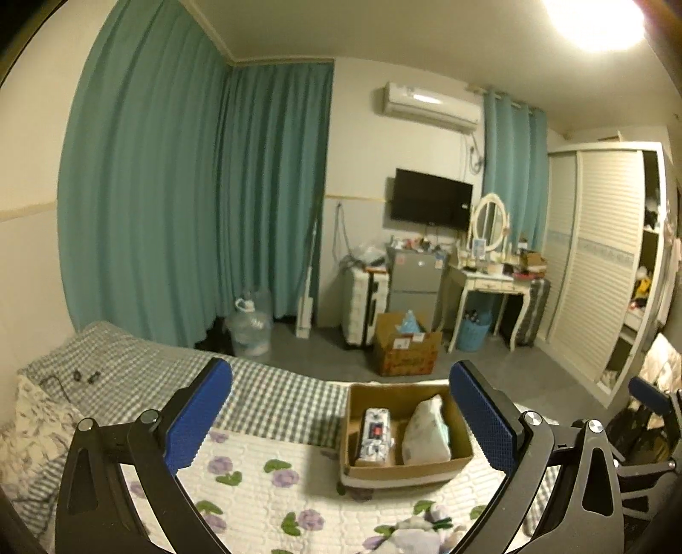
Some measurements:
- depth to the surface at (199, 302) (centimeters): 181
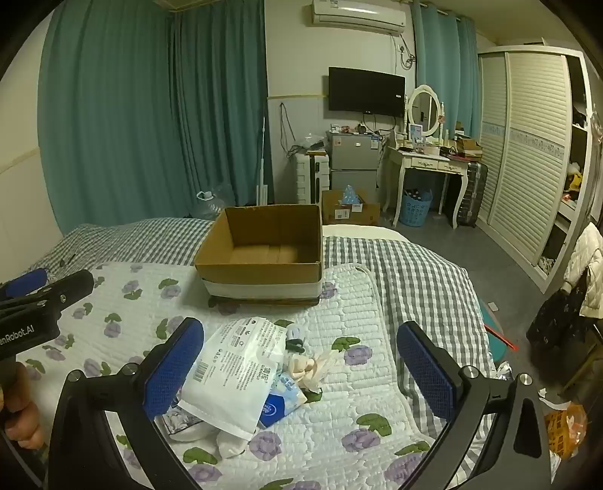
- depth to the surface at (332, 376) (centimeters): 32
